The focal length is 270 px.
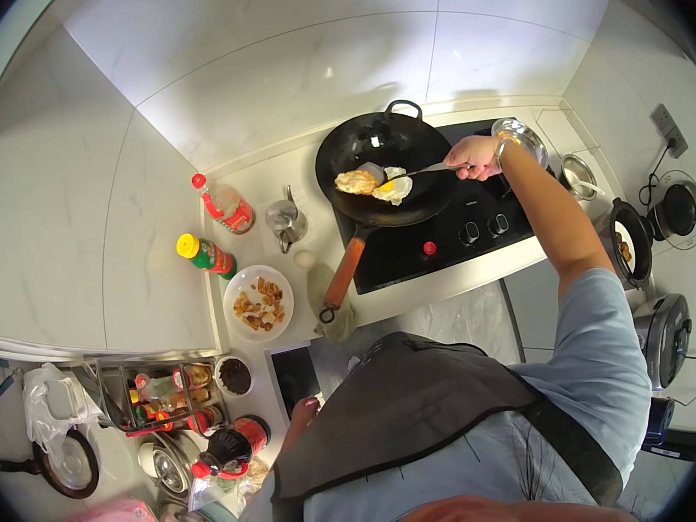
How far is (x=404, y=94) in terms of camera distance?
71.2cm

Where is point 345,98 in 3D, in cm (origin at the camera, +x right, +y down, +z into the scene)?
(-0.2, -48.1, 69.2)

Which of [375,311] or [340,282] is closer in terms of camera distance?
[340,282]

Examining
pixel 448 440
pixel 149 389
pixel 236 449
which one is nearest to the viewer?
pixel 448 440

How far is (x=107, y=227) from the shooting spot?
0.350 meters

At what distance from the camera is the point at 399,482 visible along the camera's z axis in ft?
0.579

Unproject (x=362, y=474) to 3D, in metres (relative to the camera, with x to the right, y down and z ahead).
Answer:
(0.016, 0.194, 0.186)

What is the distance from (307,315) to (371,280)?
0.372 m

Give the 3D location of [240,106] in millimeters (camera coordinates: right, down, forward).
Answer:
(-301, -436, 621)

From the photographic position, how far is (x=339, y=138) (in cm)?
64.7

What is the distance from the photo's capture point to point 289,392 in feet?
4.341

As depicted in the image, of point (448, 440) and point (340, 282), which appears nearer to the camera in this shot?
point (448, 440)

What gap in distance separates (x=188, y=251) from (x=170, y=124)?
41.7 centimetres

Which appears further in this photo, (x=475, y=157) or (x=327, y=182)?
(x=327, y=182)

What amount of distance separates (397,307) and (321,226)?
30.5 centimetres

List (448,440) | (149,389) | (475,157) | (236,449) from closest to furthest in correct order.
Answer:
1. (448,440)
2. (475,157)
3. (236,449)
4. (149,389)

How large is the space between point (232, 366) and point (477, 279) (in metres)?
0.711

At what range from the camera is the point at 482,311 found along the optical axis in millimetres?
1401

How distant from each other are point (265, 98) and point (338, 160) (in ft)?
0.916

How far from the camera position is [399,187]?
2.222ft

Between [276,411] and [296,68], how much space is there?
919 millimetres

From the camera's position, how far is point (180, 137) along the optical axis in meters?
0.636

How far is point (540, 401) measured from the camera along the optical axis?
0.175 metres
